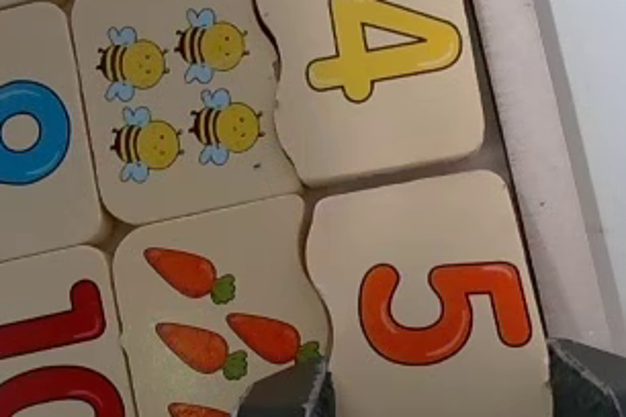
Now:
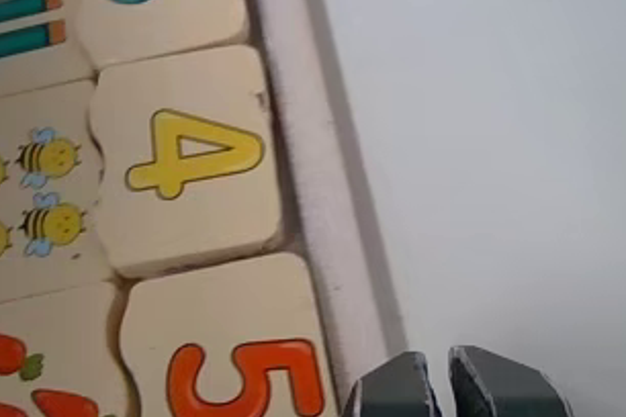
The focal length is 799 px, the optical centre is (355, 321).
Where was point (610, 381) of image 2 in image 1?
out of view
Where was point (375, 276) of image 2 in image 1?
[581, 192]
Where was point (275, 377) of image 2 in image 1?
[476, 301]
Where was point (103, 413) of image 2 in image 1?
[305, 340]
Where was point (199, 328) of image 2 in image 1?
[391, 247]
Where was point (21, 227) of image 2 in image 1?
[192, 131]
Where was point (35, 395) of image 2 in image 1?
[231, 319]
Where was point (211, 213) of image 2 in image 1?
[404, 119]
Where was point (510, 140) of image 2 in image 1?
out of view
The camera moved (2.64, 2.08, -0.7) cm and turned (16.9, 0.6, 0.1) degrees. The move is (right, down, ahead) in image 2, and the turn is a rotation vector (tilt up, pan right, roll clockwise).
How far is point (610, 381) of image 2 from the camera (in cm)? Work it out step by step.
Match in image 1: out of view, so can't triangulate
Depth: about 10.6 cm
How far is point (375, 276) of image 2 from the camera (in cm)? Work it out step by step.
Match in image 1: (581, 192)
Lens distortion: small
With the camera's turn undone = (581, 192) rotated by (-16.9, -0.6, -0.1) degrees = (571, 429)
Disparity in x = 571 - 375 = 196 px
Pixels from centre = 571 - 355 = 216 px
Depth = (focal length * move right - pixels from centre * move ahead) / disparity = (799 * 2.64 - 216 * (-0.7)) / 196 = (2109.36 - (-151.2)) / 196 = 2260.56 / 196 = 11.5 cm
